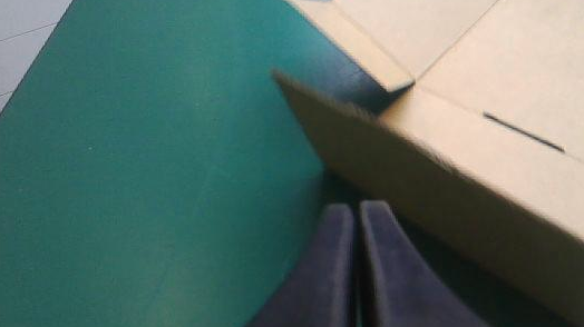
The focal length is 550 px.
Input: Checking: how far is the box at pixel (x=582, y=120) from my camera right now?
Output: about 36.6 centimeters
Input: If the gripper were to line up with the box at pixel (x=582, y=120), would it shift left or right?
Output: right
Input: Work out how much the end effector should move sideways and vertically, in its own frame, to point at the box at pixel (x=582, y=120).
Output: 15.5 centimeters right, then 7.1 centimeters down
